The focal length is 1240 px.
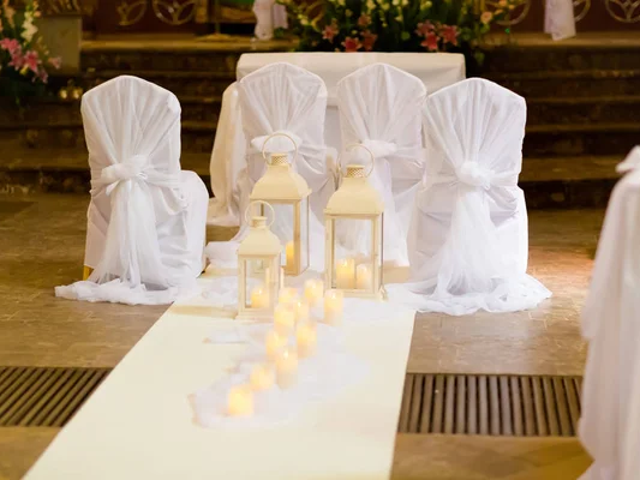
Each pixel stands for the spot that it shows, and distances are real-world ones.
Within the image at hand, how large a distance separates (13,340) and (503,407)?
2164 mm

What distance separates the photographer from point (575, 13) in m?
12.2

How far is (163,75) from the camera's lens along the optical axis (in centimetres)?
1040

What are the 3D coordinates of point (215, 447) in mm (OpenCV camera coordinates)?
(-336, 666, 3996)

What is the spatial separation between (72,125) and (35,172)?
2.93ft

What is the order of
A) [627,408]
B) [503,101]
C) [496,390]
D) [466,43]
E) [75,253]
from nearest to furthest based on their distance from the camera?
[627,408] → [496,390] → [503,101] → [75,253] → [466,43]

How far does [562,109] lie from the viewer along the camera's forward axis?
32.1ft

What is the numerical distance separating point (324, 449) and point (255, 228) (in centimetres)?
155

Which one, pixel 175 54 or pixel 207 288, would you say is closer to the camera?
pixel 207 288

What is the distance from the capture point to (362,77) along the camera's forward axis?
21.5 ft

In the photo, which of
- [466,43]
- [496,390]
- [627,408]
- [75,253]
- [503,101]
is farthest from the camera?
[466,43]

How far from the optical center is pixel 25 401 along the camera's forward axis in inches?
181

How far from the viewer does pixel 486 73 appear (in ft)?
33.1

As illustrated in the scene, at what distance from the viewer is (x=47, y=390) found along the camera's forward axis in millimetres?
4701

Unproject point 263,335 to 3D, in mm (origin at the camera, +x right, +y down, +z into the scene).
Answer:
(-237, 401, 5221)

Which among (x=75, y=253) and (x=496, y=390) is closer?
(x=496, y=390)

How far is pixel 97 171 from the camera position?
619 centimetres

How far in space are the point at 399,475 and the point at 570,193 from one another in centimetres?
498

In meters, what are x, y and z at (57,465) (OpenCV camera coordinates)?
(-0.82, 0.70, 3.89)

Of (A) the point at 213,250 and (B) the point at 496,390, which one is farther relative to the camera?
(A) the point at 213,250

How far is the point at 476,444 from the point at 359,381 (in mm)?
663

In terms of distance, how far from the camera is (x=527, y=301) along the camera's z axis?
5.84 metres

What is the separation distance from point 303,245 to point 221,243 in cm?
94
